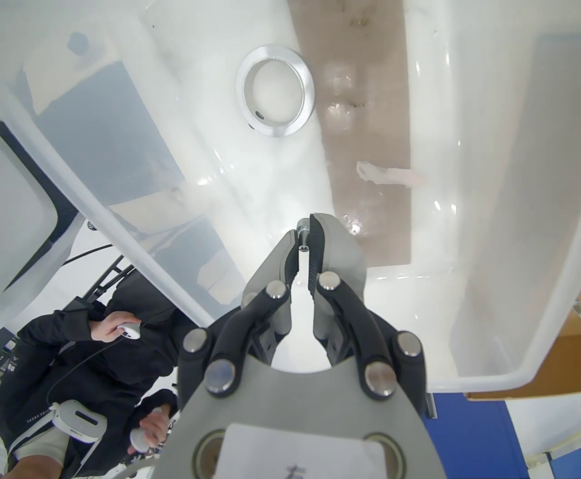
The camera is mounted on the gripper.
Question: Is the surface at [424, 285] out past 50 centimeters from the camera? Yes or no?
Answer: No

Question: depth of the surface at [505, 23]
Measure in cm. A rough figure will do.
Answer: 10

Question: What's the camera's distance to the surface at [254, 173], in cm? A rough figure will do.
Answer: 18

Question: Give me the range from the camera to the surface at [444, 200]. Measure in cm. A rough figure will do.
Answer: 17

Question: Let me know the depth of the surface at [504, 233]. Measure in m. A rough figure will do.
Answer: 0.16

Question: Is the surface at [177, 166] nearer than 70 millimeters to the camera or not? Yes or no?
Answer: No

